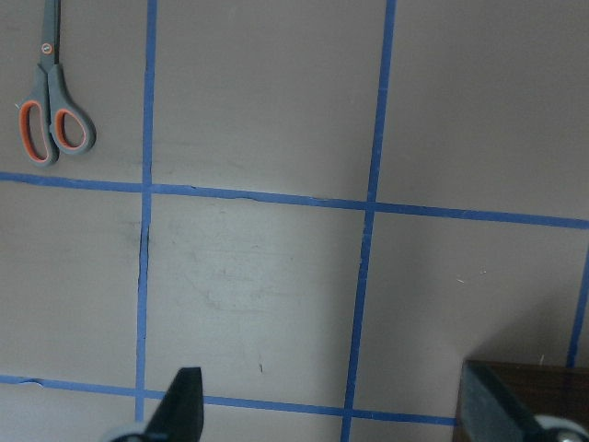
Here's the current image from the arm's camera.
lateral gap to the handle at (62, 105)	left: 259 mm
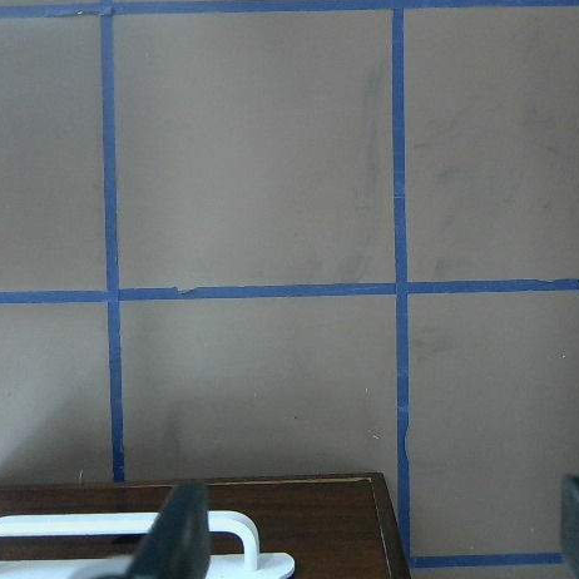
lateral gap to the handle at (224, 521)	left: 77 mm
